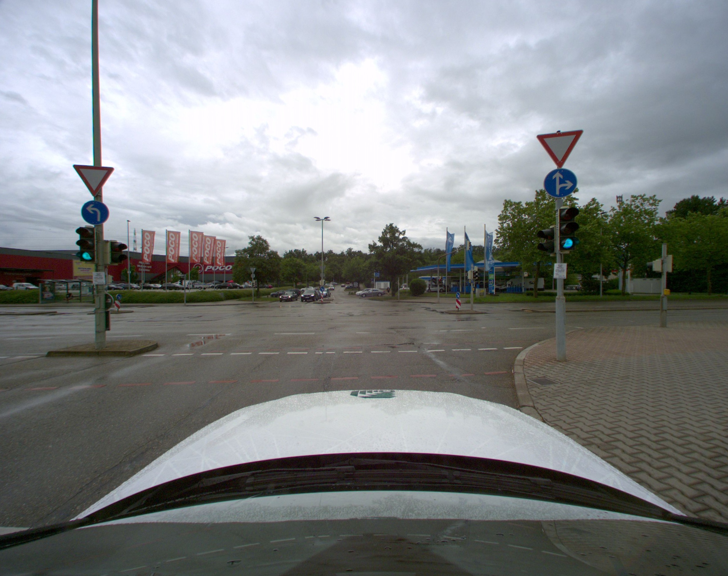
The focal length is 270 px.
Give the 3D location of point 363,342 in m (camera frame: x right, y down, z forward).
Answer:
(-0.17, 1.67, 8.18)

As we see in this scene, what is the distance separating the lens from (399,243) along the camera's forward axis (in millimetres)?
42022

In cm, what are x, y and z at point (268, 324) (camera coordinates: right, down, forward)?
(-465, 175, 1254)

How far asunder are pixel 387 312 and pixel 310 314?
519 centimetres

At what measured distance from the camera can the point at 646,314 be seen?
15.4 metres

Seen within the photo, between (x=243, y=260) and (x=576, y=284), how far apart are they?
87.8m

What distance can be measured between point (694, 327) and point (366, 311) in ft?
51.0

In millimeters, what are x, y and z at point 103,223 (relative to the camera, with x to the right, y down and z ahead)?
(-6600, -1547, 6761)

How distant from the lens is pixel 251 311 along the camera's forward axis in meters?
22.0

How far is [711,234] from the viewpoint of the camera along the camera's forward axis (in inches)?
1339

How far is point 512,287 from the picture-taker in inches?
1879

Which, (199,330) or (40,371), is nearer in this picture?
(40,371)

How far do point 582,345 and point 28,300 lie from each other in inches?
2057

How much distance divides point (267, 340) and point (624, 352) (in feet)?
30.4

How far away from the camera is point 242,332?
10.5 m

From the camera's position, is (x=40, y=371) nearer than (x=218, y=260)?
Yes

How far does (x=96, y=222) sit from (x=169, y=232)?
113 ft

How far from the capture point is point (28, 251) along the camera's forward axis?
70695 millimetres

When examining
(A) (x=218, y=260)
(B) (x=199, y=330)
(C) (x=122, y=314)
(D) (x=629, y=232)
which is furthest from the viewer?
(A) (x=218, y=260)

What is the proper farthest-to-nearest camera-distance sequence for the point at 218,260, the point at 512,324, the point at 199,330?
1. the point at 218,260
2. the point at 512,324
3. the point at 199,330

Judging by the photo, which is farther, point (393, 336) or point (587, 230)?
point (587, 230)

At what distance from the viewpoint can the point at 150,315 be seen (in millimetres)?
18826

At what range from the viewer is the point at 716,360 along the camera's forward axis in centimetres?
511
